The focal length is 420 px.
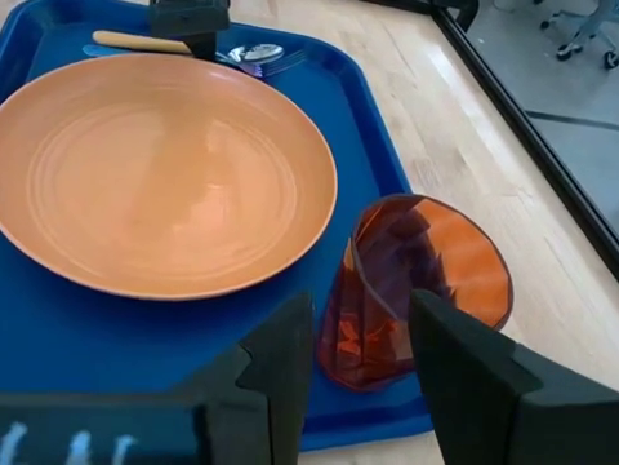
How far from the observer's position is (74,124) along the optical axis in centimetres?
32.8

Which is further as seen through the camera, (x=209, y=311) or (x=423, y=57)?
(x=423, y=57)

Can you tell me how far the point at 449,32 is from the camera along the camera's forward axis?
2.180 ft

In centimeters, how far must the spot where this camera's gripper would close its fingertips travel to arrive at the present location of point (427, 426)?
18.8

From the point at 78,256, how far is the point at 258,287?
11.8cm

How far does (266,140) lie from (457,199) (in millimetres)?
202

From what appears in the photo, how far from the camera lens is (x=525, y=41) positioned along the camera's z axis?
3.163 metres

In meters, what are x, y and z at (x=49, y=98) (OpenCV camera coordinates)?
(-0.199, -0.102, 0.321)

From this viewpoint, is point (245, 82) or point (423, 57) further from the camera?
point (423, 57)

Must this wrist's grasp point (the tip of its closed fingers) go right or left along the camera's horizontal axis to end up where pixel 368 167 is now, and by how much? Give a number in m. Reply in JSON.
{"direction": "right", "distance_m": 0.046}

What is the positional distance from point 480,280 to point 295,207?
0.156 metres

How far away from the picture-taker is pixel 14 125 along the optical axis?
29.2 cm

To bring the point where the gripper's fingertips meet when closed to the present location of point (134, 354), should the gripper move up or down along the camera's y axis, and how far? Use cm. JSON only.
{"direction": "down", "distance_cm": 5.5}

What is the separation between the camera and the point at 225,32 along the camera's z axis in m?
0.474

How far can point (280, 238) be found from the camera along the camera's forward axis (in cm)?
30.4

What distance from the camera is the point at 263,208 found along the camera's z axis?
13.05 inches

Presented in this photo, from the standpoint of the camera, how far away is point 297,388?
3.08 inches

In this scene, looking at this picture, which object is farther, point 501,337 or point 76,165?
point 76,165

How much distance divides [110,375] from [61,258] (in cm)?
7.5

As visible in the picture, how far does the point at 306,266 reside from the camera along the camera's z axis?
0.324 m

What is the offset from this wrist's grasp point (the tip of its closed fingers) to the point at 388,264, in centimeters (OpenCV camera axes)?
(3.3, -0.1, 13.2)

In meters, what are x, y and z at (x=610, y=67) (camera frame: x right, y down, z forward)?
(2.468, -1.348, 3.319)

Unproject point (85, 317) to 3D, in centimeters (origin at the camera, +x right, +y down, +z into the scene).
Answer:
(-13.9, 5.2, 25.9)

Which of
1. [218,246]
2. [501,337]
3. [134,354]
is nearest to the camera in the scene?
[501,337]

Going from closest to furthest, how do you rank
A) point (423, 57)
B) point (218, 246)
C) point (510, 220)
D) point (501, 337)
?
point (501, 337) → point (218, 246) → point (510, 220) → point (423, 57)

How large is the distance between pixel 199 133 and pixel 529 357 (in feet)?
1.142

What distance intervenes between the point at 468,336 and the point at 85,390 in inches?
9.15
